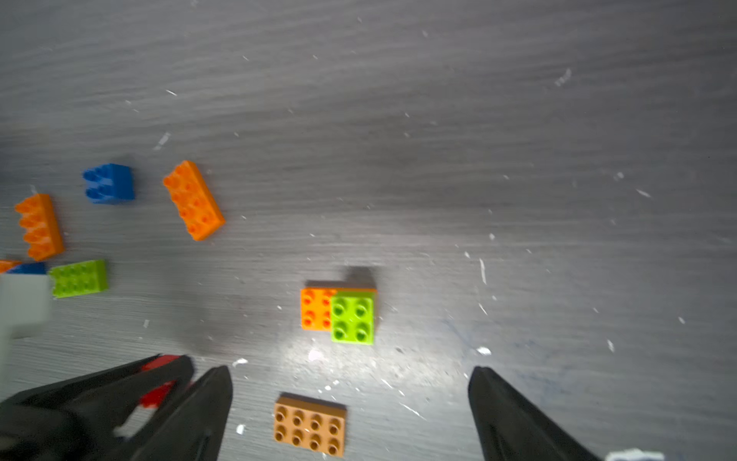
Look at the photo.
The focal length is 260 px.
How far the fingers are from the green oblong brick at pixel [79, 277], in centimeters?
around 34.7 centimetres
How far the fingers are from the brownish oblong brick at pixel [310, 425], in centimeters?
around 16.3 centimetres
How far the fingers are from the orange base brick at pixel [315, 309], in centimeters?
around 12.3 centimetres
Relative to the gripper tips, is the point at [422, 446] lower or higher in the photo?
lower
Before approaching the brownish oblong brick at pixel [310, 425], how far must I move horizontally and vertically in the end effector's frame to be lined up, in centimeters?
4.1 centimetres to the left and 14.4 centimetres down
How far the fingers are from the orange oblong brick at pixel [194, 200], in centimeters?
around 21.7 centimetres
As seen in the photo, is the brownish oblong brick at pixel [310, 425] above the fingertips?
no
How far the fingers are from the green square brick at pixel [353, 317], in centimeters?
around 9.1 centimetres
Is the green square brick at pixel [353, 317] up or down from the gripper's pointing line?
down
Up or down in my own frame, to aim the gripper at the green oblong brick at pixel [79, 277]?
down
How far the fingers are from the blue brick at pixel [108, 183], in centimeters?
around 29.6 centimetres
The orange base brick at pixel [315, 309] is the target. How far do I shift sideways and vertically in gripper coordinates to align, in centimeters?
3.7 centimetres to the left and 6.1 centimetres down
